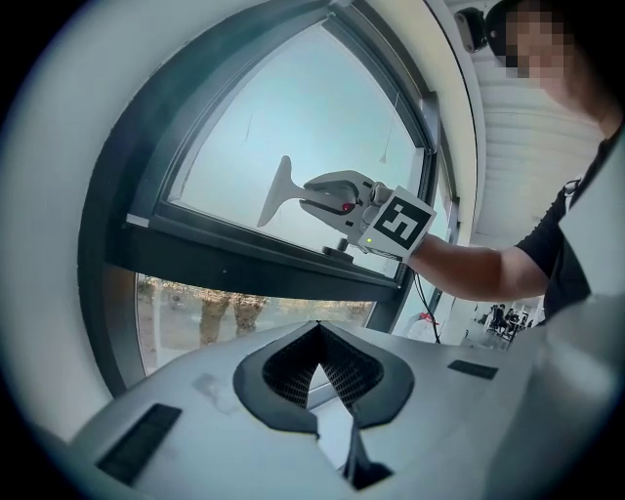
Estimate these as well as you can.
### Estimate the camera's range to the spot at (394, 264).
0.635 meters.

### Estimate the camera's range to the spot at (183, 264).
0.168 meters.

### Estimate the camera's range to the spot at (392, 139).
0.501 meters.

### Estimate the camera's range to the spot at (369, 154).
0.437 meters.

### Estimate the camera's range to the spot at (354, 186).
0.215 meters.

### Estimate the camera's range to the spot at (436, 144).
0.583 meters.

